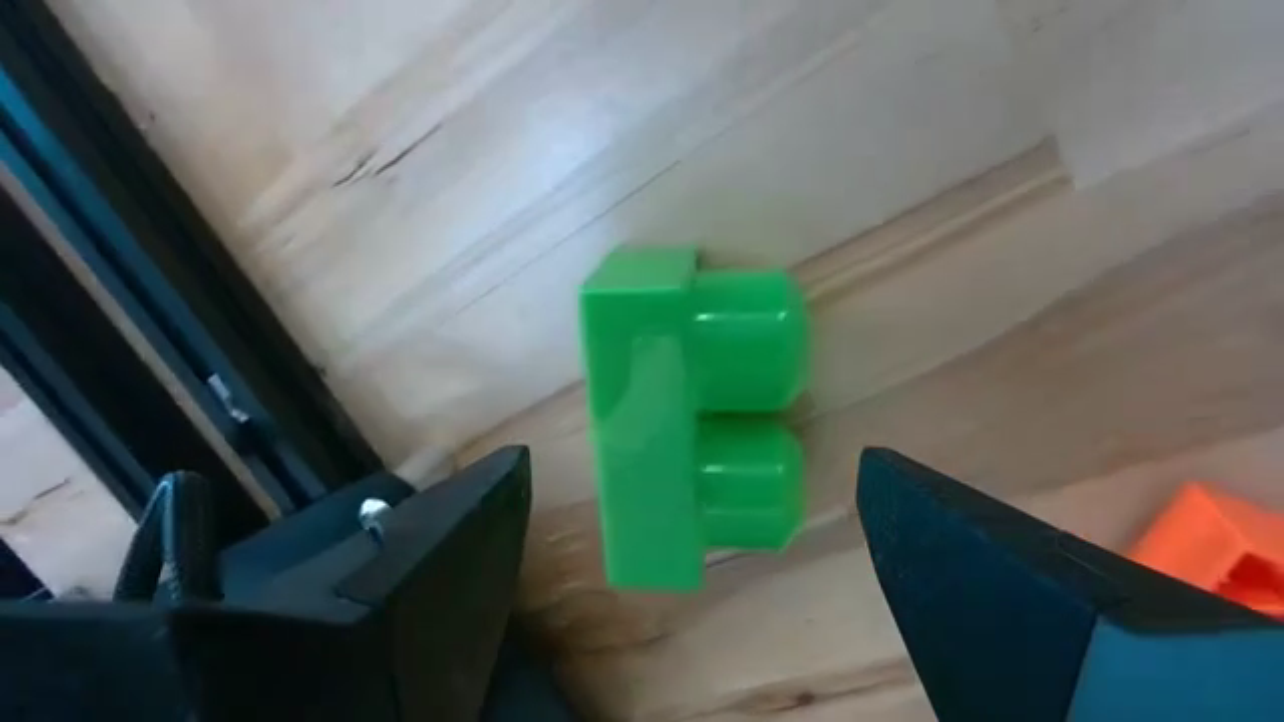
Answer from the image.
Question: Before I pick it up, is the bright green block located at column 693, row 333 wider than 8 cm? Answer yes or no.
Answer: no

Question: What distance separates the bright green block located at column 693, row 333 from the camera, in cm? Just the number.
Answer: 11.4

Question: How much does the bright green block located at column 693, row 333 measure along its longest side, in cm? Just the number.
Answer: 6.7

